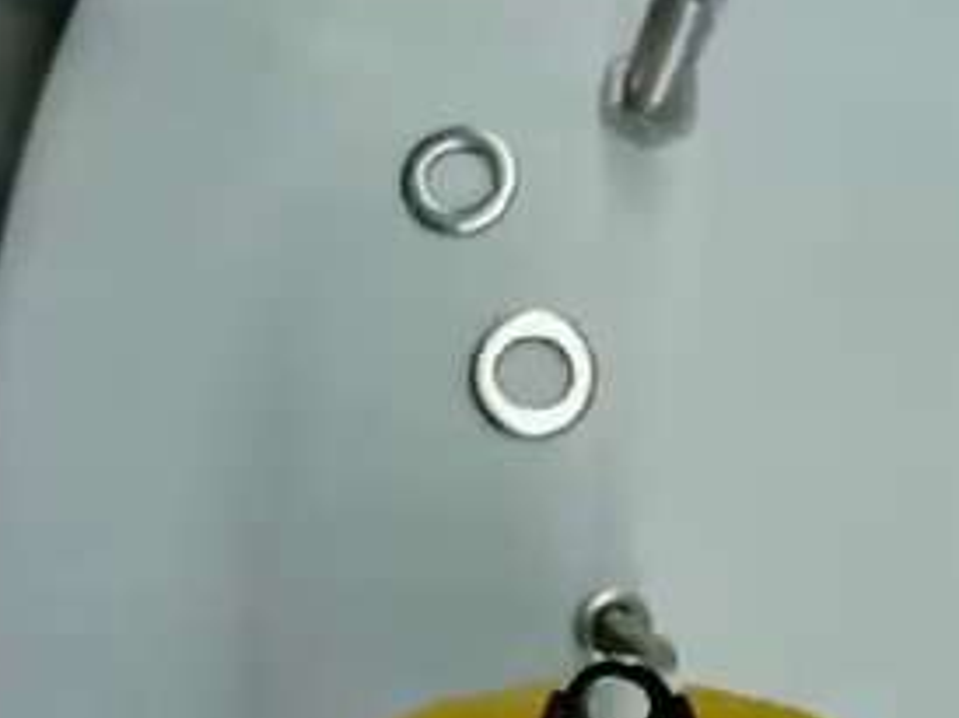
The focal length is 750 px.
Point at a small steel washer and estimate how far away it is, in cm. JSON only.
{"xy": [463, 141], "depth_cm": 22.4}
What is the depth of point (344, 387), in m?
0.205
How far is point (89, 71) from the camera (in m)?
0.215
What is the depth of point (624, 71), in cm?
22.2
